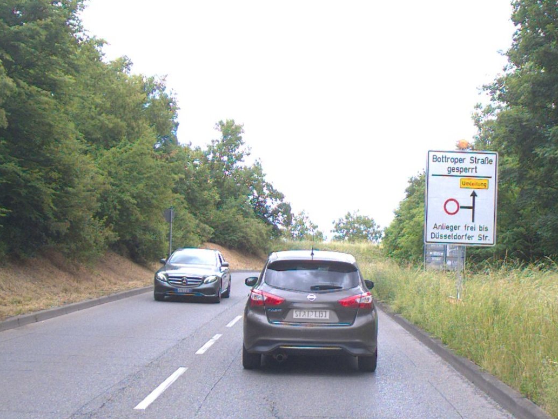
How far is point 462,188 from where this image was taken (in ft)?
63.1

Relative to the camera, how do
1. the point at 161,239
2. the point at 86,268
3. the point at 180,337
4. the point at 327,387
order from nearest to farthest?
the point at 327,387 → the point at 180,337 → the point at 86,268 → the point at 161,239

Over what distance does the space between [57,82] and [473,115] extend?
79.0ft

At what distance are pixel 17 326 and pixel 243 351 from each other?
4.79 m

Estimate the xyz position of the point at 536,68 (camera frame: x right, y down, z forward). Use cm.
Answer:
(874, -455, 2939)

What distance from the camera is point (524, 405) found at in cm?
816

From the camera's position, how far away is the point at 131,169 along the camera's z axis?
3251 centimetres

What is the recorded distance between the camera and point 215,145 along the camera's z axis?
78.0 metres

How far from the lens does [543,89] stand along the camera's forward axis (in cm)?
2781

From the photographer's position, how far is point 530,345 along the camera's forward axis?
30.1 feet

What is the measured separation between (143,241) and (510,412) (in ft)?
105

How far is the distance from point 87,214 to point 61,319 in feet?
35.4

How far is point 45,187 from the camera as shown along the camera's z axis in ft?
75.9

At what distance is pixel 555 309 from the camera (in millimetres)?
8755

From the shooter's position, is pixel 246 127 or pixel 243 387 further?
pixel 246 127

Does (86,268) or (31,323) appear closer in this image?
(31,323)

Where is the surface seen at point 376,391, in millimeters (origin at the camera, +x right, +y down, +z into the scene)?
(1097, 1961, 9746)

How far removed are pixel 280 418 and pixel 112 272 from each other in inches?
992

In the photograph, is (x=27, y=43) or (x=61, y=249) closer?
(x=27, y=43)

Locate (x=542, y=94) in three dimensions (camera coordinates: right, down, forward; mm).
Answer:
(8516, -3533, 27883)

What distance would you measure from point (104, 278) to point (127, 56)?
9539mm

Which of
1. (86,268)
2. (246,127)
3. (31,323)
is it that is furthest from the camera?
(246,127)

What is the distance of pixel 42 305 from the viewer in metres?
19.2
